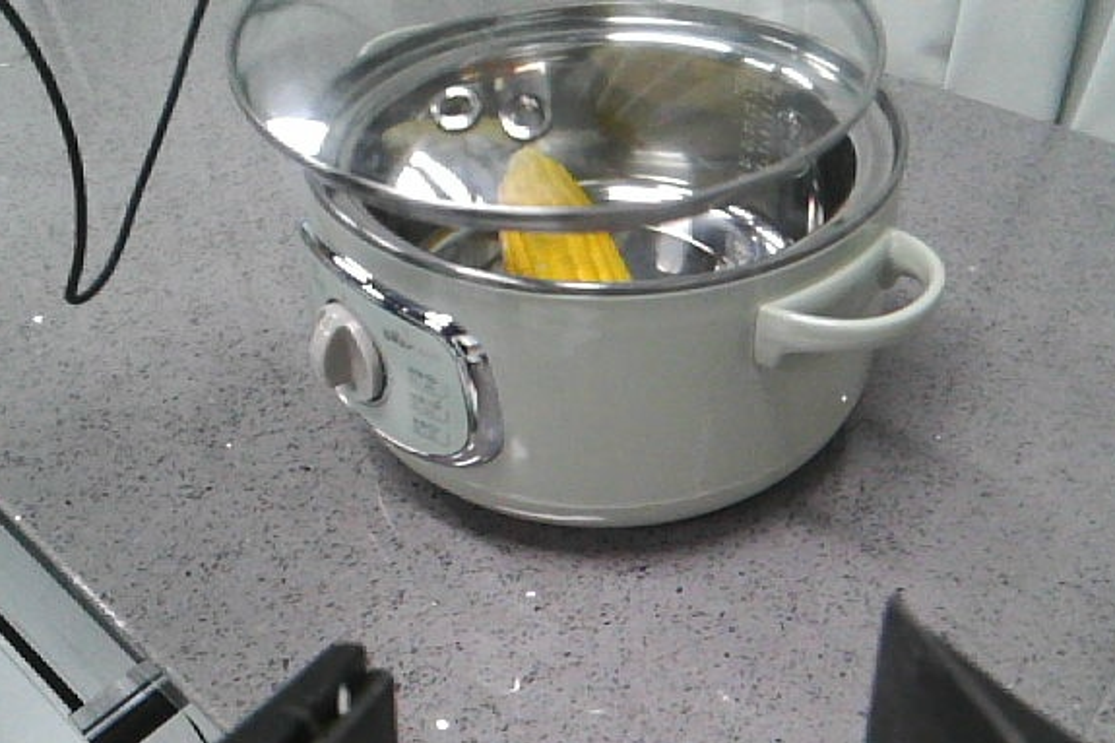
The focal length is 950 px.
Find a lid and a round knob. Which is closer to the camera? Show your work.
Lid: pixel (660, 107), depth ≈ 47.3 cm
Round knob: pixel (346, 357), depth ≈ 35.5 cm
Comparison: 35.5 < 47.3
Closer to the camera: round knob
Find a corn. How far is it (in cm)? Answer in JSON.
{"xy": [534, 183], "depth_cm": 44.0}
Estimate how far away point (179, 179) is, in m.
0.619
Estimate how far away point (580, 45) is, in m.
0.461
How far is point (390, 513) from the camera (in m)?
0.415
